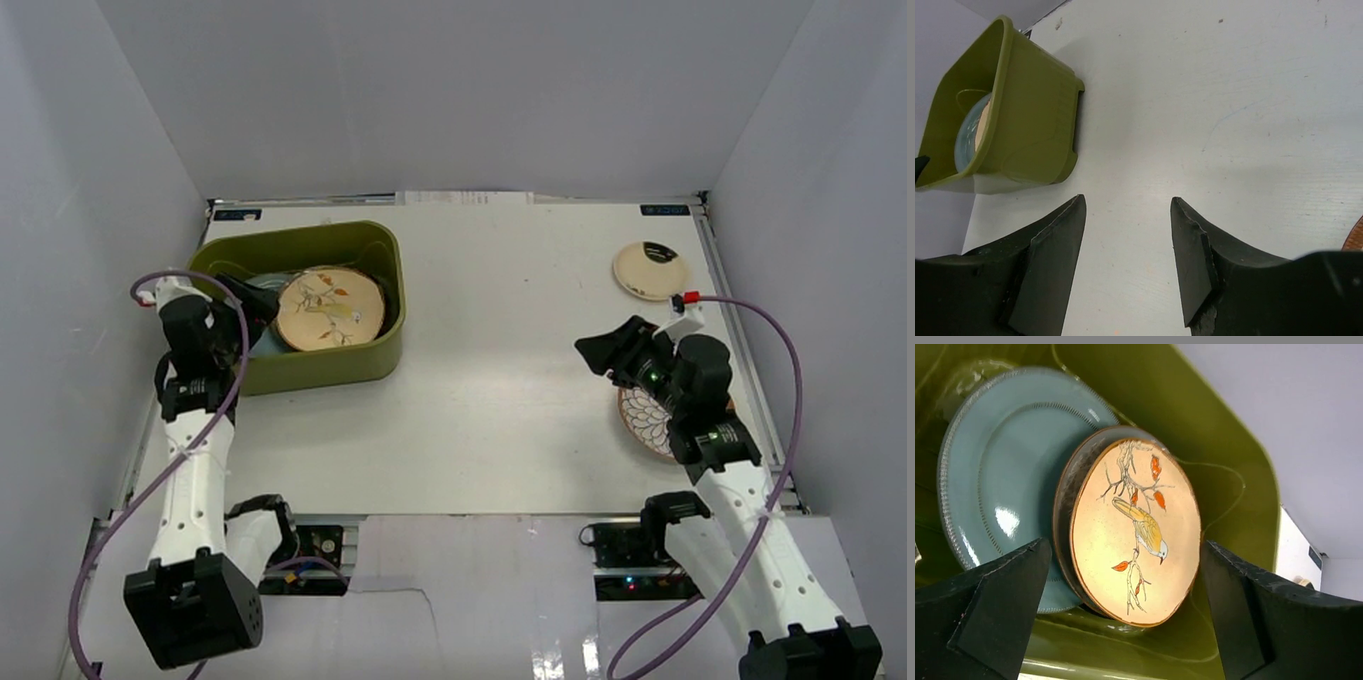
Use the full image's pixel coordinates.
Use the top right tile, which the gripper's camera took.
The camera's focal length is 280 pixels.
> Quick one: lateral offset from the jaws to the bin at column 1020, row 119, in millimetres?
172 to the left
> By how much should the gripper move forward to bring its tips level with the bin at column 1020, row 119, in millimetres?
234
